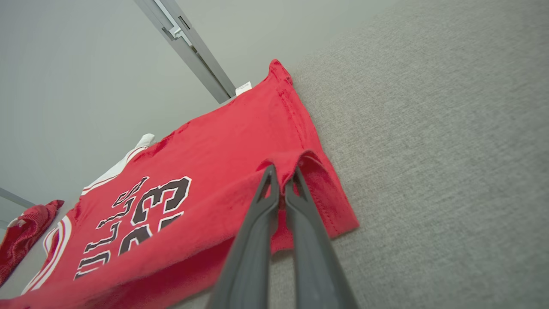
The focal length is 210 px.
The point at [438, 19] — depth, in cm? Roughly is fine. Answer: 22 cm
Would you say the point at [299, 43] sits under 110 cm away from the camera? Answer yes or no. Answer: yes
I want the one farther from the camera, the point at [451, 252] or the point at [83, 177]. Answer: the point at [83, 177]
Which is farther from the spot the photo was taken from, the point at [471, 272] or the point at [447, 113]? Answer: the point at [447, 113]
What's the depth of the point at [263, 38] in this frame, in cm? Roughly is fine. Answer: 58 cm
